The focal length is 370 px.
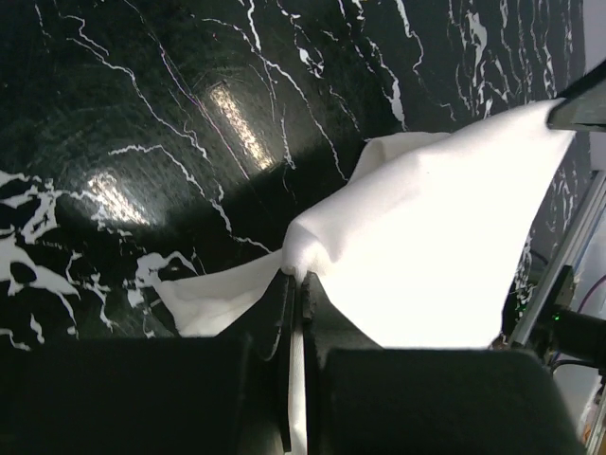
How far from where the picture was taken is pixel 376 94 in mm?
238

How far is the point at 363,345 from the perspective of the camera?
77 mm

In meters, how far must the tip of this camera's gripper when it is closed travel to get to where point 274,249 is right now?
0.058

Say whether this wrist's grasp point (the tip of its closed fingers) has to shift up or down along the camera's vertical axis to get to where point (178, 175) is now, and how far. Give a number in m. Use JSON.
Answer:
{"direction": "up", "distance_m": 0.044}

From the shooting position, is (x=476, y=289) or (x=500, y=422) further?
(x=476, y=289)

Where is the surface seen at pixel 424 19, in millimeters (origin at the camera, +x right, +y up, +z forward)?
(85, 150, 259)

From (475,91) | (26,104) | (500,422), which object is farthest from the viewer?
(475,91)

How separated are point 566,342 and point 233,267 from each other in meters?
0.516

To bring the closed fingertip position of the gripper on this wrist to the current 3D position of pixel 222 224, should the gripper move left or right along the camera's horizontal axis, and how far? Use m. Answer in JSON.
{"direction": "left", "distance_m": 0.038}

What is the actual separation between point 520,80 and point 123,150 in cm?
38.7

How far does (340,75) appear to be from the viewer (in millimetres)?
216

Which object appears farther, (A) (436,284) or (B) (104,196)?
(A) (436,284)

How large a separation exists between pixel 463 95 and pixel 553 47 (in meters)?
0.208

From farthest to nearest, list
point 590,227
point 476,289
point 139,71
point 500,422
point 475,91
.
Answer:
point 590,227 → point 475,91 → point 476,289 → point 139,71 → point 500,422

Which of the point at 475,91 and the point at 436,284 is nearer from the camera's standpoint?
the point at 436,284

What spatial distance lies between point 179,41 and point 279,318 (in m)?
0.129

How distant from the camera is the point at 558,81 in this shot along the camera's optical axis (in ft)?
1.435

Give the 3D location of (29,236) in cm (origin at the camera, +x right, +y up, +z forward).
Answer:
(-10.0, -0.2, 13.3)

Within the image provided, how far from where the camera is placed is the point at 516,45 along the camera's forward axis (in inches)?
13.99

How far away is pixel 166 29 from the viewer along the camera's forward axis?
152 millimetres

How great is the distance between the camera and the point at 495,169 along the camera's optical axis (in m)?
0.218

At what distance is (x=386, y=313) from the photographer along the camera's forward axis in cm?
19.0

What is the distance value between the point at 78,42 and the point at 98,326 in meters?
0.110

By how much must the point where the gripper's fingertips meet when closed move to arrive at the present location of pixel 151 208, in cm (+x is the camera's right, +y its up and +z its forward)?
(-6.4, 2.9, 0.9)

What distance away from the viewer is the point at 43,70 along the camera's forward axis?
12.8cm

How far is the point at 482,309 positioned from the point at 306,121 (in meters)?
0.173

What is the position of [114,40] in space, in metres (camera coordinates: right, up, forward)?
(-0.073, 0.073, 0.140)
